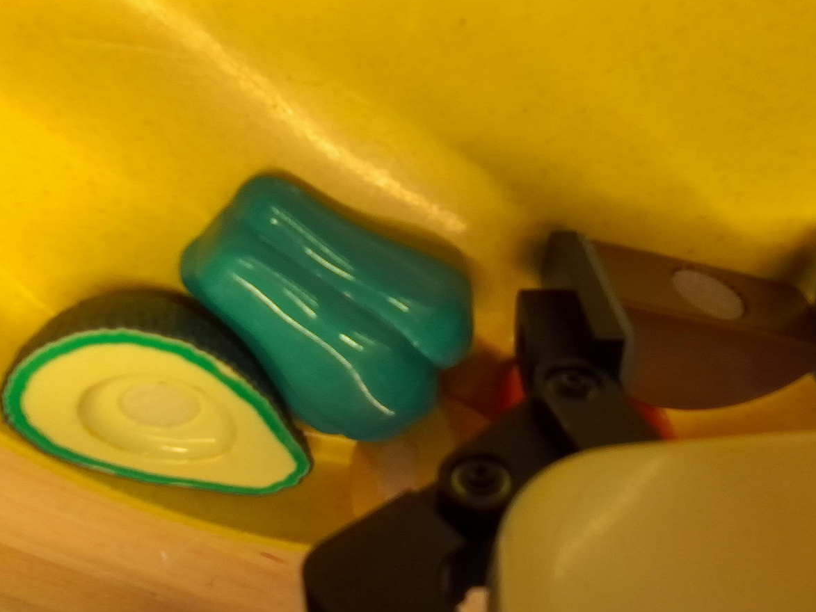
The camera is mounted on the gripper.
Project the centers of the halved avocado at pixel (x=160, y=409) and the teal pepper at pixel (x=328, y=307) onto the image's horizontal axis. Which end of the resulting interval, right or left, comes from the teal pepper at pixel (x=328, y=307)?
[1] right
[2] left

[1]

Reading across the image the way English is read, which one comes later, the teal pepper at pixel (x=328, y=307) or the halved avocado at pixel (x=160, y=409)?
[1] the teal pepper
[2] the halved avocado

[1]

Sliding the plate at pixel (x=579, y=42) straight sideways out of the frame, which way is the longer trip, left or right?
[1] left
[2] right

[1]

